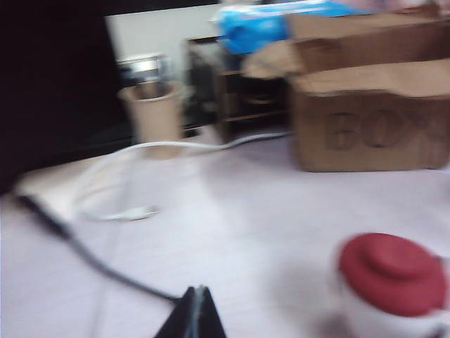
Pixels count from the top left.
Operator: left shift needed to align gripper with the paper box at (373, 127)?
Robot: No
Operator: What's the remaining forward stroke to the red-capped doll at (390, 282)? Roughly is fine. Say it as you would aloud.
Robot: Six centimetres
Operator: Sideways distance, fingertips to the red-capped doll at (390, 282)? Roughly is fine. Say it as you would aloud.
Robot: Right: ten centimetres
